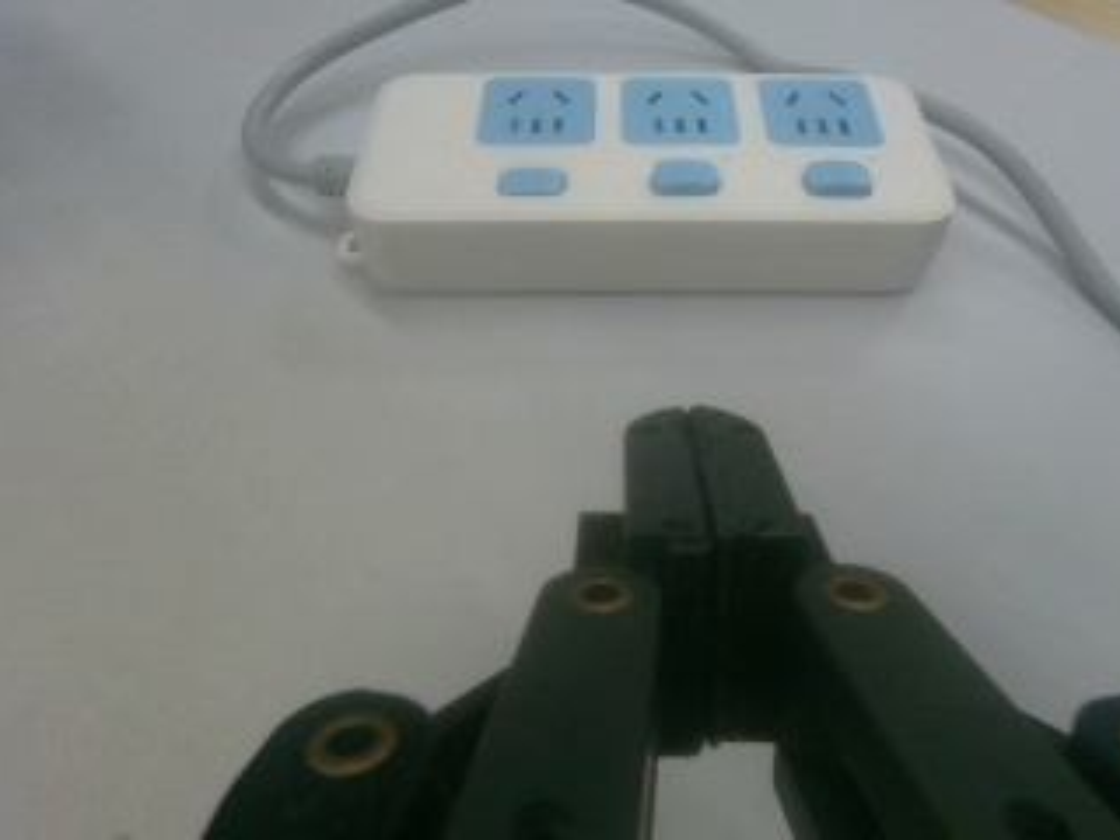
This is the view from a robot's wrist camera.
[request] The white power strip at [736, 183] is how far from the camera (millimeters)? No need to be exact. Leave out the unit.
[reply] 210
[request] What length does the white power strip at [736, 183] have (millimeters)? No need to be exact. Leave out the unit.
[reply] 165
